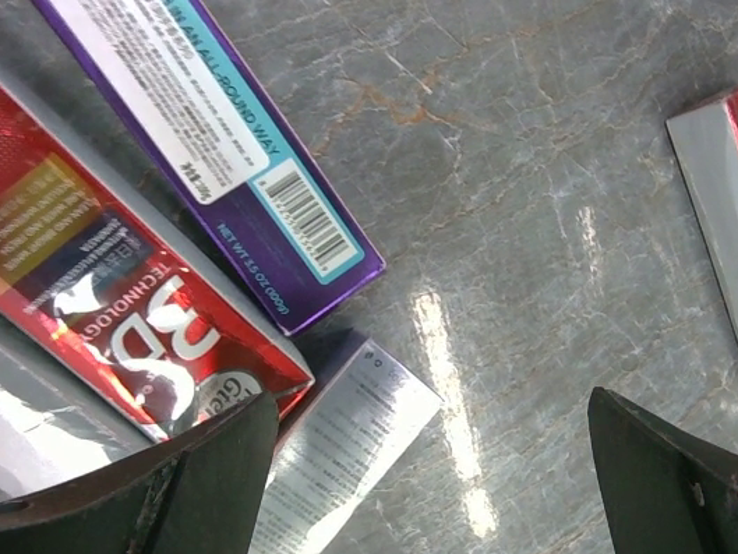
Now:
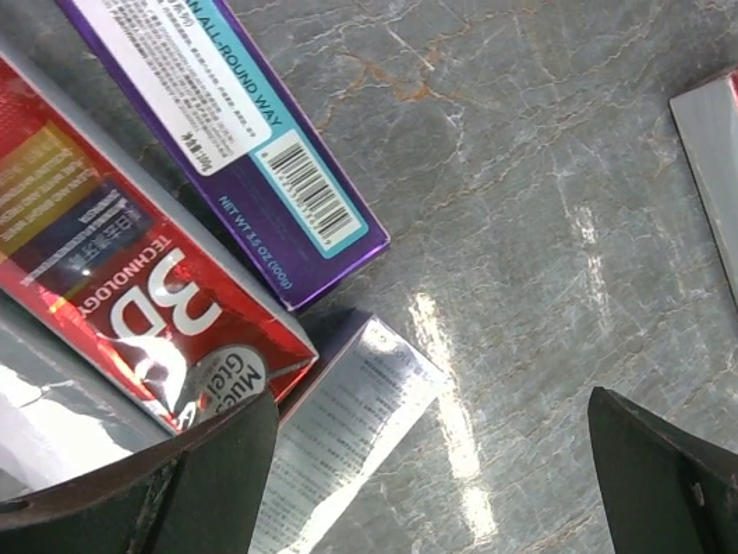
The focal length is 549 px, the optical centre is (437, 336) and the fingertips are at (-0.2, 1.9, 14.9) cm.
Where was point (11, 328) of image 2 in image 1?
[15, 356]
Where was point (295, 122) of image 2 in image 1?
[292, 150]
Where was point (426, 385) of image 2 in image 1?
[421, 406]
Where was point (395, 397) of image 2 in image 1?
[390, 419]
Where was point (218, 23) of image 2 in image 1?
[218, 55]
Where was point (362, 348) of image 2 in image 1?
[357, 371]
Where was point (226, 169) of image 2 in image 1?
[225, 198]
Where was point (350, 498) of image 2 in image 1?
[347, 516]
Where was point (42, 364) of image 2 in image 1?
[44, 390]
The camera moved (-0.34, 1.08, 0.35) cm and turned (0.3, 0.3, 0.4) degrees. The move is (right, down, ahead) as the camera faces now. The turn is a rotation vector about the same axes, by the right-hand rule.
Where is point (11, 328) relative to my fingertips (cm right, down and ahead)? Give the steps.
In image 1: (15, 356)
Lens distortion: small
With the camera's turn undone = (15, 356) rotated by (-0.3, -0.3, -0.4) degrees = (10, 362)
Parallax in y = 362 - 328 = 34 px
Pixels from centre = 362 - 336 = 26 px
Depth = (focal length * move down - pixels from centre * move ahead) / parallax = (549 * 1.08 - 26 * 0.35) / 34 = (592.92 - 9.1) / 34 = 583.82 / 34 = 17.2 cm
Right of the camera ≈ -13.6 cm
Down from the camera ≈ -0.3 cm
Offset = (right, down, depth) - fingertips = (-13.6, -0.3, 17.2) - (-0.2, 1.9, 14.9) = (-13.4, -2.2, 2.3) cm
If I closed now, would that point be between the fingertips? no
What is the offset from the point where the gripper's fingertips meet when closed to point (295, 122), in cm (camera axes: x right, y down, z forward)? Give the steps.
In image 1: (292, 150)
Lens distortion: small
With the camera's turn undone = (292, 150) rotated by (-0.3, -0.3, -0.4) degrees = (288, 154)
Parallax in y = 154 - 122 = 32 px
Pixels from centre = 154 - 336 = -182 px
Depth = (focal length * move down - pixels from centre * move ahead) / parallax = (549 * 1.08 - (-182) * 0.35) / 32 = (592.92 - (-63.7)) / 32 = 656.62 / 32 = 20.5 cm
Right of the camera = (x - centre x) * depth / focal length = (295 - 437) * 20.5 / 549 = -5.3 cm
Down from the camera = (y - centre y) * depth / focal length = (122 - 336) * 20.5 / 549 = -8.0 cm
Offset = (right, down, depth) - fingertips = (-5.3, -8.0, 20.5) - (-0.2, 1.9, 14.9) = (-5.1, -9.9, 5.6) cm
If I closed now, would that point be between the fingertips? no
